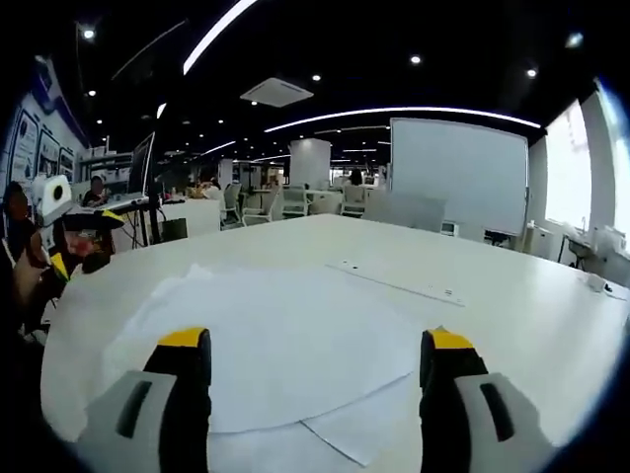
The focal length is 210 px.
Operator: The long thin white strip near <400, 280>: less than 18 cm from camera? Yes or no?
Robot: no
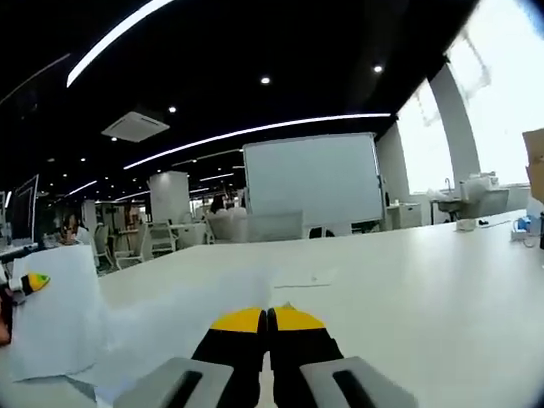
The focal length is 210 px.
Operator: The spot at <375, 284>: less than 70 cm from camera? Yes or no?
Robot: yes
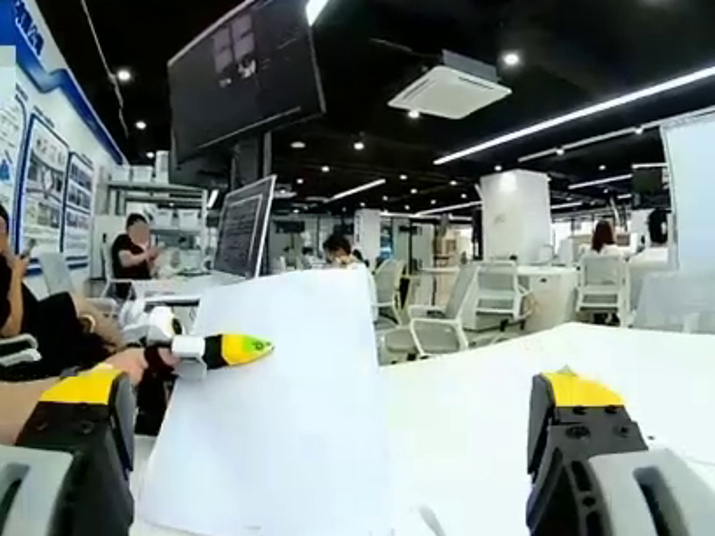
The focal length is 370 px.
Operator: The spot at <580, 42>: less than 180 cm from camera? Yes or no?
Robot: no
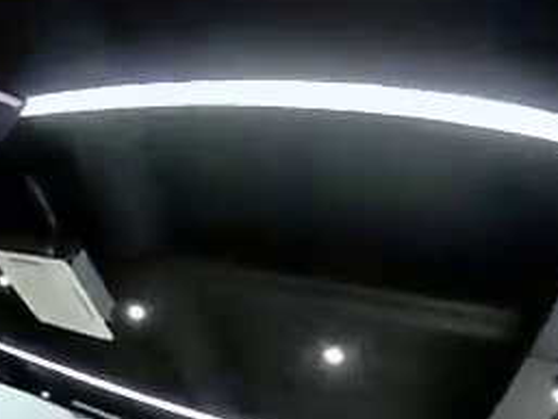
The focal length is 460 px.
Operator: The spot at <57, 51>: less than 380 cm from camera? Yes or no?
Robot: yes
